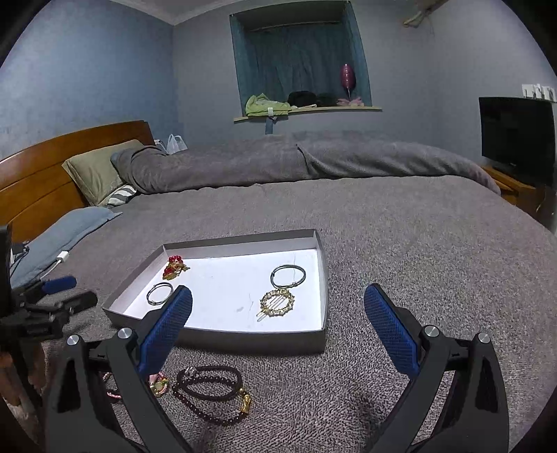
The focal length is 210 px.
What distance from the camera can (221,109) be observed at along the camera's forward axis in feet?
6.89

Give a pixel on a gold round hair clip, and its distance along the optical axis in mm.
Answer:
(276, 301), 245 mm

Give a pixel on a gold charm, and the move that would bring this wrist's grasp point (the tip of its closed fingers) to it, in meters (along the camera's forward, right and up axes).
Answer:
[246,402], offset (-0.001, -0.025, -0.102)

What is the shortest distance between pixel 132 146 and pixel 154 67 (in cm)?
123.0

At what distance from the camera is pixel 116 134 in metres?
1.20

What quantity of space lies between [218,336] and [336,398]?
118 millimetres

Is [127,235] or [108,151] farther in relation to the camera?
[108,151]

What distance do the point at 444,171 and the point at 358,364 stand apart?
0.77 meters

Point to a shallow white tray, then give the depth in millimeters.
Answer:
[244, 340], 173 millimeters

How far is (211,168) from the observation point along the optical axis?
864 mm

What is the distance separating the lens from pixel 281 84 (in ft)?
7.79

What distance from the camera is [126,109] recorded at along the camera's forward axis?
1.34 metres

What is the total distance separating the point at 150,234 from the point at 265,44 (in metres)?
2.99

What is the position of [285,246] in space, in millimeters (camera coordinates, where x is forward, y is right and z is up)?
(343, 15, -29)

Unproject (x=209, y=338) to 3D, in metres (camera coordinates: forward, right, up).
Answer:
(0.180, -0.064, -0.106)

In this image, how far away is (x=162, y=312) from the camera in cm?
8.0

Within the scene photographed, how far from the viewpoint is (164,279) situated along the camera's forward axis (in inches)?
12.90

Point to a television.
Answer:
(515, 136)

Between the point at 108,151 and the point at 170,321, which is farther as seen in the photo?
the point at 108,151

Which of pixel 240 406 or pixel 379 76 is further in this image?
pixel 379 76

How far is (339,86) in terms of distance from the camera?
2276 mm
